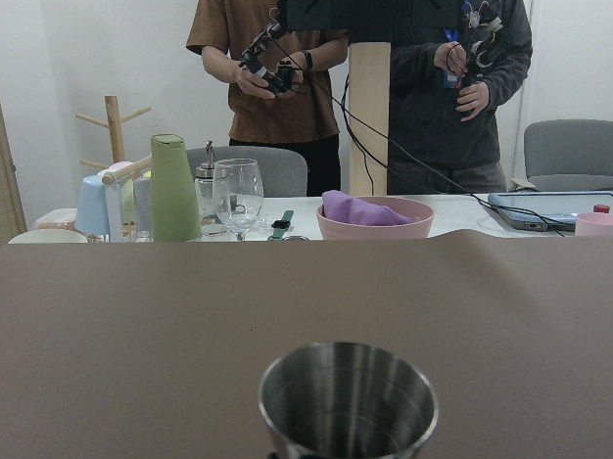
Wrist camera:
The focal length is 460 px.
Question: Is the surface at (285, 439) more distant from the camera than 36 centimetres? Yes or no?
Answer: no

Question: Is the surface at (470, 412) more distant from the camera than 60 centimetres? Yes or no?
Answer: no

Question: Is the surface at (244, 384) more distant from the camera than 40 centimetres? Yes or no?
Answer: no

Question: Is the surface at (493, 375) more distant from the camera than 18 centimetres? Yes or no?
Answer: yes

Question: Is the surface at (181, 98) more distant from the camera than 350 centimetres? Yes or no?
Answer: no

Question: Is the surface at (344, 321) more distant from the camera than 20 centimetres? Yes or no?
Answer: yes

